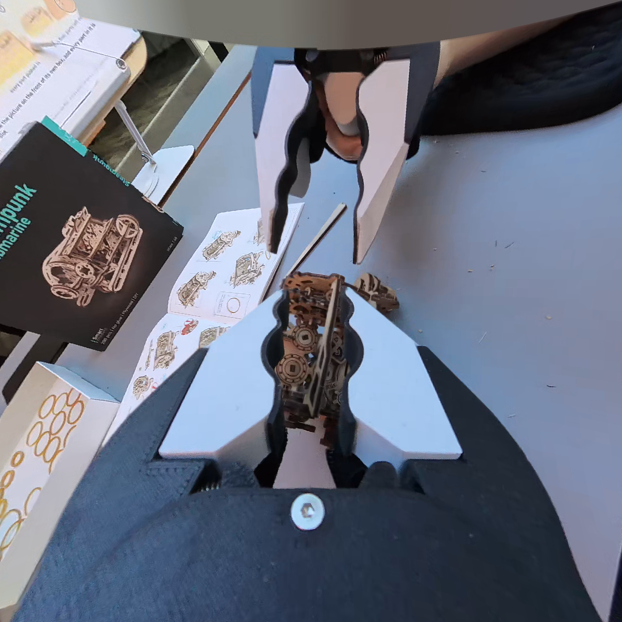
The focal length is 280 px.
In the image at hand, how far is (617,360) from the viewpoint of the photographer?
0.14 m

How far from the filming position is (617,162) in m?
0.18

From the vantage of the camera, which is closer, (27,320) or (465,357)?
(465,357)

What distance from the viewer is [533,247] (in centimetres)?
18.4

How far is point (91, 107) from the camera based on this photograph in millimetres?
384

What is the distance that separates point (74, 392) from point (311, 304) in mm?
377

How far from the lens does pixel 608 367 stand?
0.465 ft

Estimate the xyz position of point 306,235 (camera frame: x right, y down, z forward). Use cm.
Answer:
(-0.5, -7.8, 29.1)

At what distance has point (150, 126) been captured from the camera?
3627 mm

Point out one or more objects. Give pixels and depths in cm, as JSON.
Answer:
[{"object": "wooden model", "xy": [310, 347], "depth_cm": 15.2}, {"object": "grey worktop", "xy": [506, 271], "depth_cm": 18.5}]

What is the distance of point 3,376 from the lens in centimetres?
48.4

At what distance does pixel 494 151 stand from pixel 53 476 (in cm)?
48.4

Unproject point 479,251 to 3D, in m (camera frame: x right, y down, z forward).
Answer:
(0.121, -0.043, 0.200)

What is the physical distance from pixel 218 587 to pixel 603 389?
19.0 cm

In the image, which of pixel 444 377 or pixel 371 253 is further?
pixel 371 253

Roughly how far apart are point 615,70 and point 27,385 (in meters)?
0.65

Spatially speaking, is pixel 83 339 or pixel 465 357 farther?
pixel 83 339

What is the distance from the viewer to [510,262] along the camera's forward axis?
0.19 m
